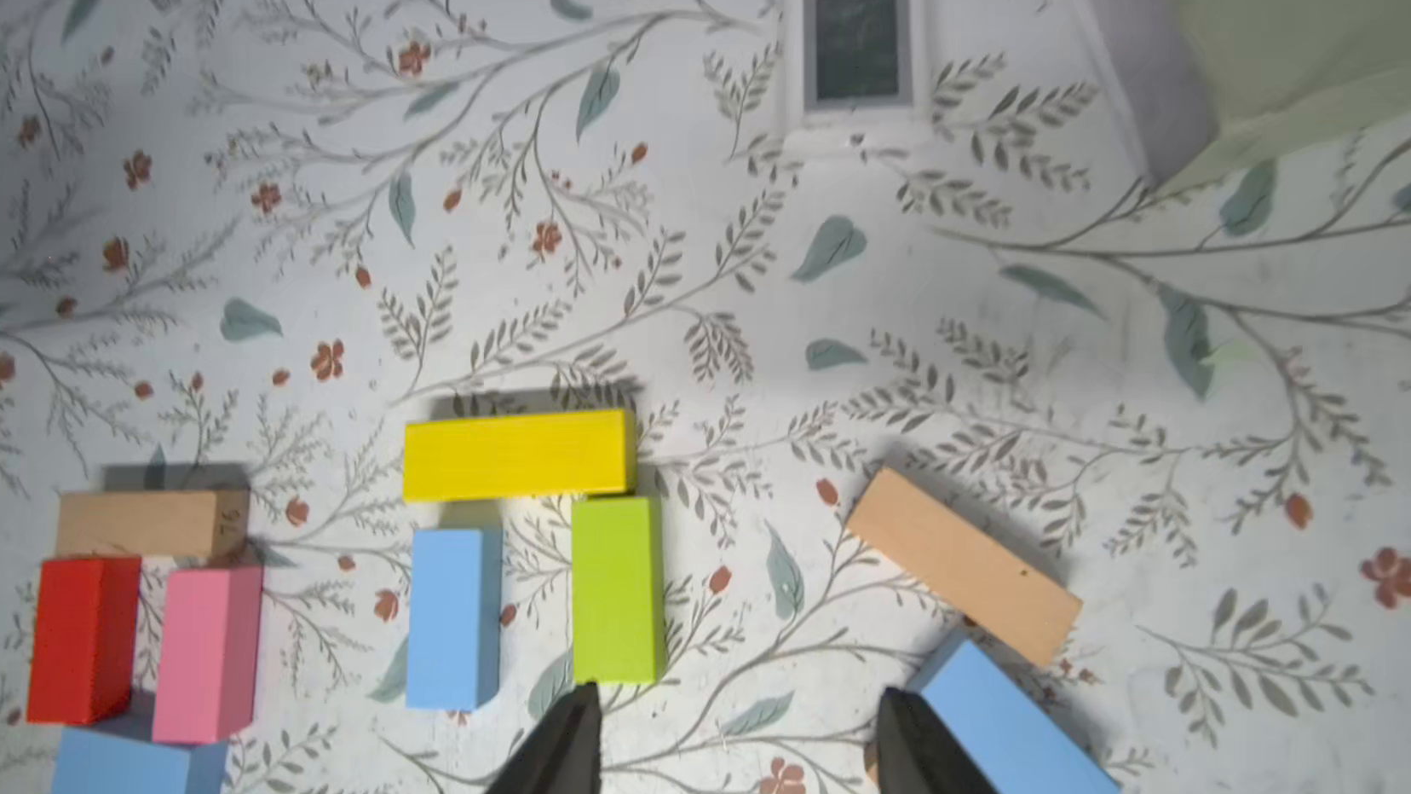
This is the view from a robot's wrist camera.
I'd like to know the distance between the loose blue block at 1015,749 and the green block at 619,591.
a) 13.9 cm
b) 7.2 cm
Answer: a
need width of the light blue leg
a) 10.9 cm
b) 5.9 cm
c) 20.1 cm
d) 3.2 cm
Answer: d
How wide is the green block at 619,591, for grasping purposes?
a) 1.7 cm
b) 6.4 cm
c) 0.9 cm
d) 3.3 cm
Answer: d
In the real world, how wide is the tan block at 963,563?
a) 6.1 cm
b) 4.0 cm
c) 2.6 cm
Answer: c
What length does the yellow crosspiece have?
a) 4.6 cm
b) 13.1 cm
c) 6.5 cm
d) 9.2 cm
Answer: d
